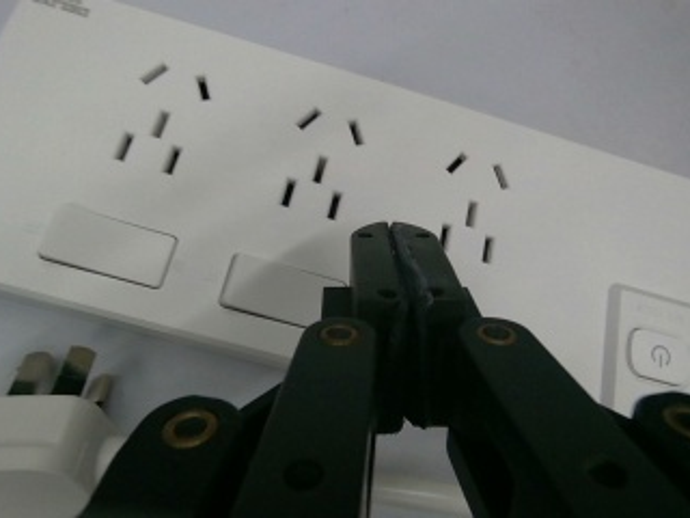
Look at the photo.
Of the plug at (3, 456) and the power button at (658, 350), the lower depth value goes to the plug.
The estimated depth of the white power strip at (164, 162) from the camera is 0.12 m.
